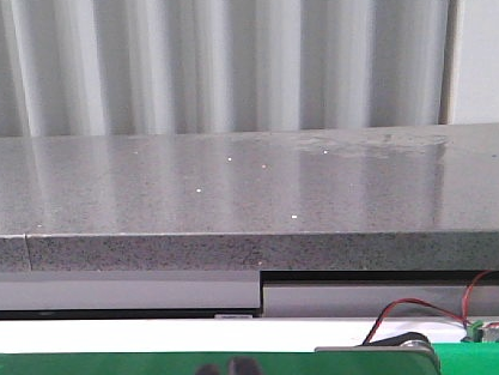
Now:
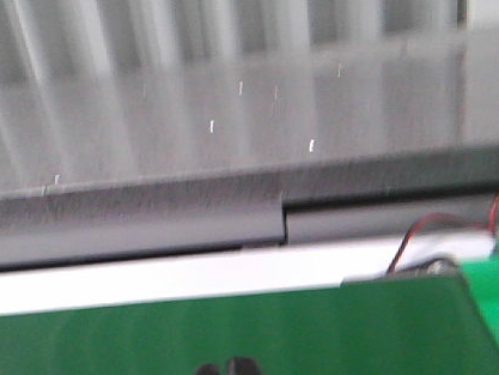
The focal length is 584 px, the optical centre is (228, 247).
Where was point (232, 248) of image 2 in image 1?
[206, 316]
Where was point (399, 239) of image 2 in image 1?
[372, 319]
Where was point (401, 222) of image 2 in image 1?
[376, 304]
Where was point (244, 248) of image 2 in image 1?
[218, 317]
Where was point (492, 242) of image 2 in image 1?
[463, 331]
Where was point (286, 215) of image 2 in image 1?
[263, 285]
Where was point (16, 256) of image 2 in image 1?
out of view
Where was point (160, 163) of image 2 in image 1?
[144, 221]
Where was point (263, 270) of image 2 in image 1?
[237, 337]
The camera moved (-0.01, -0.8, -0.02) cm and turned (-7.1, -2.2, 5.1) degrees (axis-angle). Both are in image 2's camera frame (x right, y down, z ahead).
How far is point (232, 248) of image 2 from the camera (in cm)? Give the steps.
In image 1: (206, 316)
Lens distortion: small
Without the rotation = (206, 316) rotated by (7.1, 2.2, -5.1) degrees = (231, 244)
Parallax in y = 244 − 248 = -4 px, too small to triangulate
Estimated depth ≈ 58.6 cm
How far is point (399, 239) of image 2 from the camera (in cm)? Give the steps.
In image 1: (372, 319)
Lens distortion: small
Without the rotation = (372, 319) rotated by (7.1, 2.2, -5.1) degrees = (398, 233)
Parallax in y = 233 − 239 = -6 px, too small to triangulate
Estimated depth ≈ 55.7 cm
